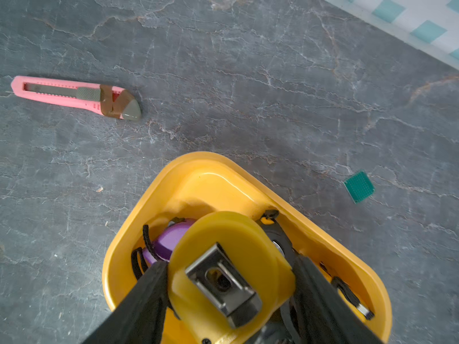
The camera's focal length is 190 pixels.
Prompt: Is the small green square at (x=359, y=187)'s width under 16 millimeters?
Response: no

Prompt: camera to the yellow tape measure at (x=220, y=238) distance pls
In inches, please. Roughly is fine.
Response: 4 inches

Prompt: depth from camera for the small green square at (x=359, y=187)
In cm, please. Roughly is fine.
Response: 24 centimeters

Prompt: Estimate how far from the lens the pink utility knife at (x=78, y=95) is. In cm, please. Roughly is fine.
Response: 23 centimeters

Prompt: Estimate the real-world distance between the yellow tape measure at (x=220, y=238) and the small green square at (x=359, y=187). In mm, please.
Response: 224 millimeters

